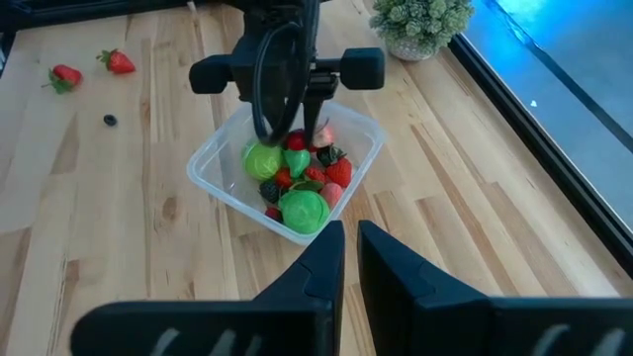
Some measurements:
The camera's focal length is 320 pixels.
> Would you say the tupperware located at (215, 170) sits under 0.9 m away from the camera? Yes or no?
yes
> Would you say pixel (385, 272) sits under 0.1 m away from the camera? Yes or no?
yes
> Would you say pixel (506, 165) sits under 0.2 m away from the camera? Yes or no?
no
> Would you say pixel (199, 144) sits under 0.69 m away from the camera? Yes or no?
yes
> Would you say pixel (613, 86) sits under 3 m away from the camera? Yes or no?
yes
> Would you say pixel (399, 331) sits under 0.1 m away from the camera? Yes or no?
yes
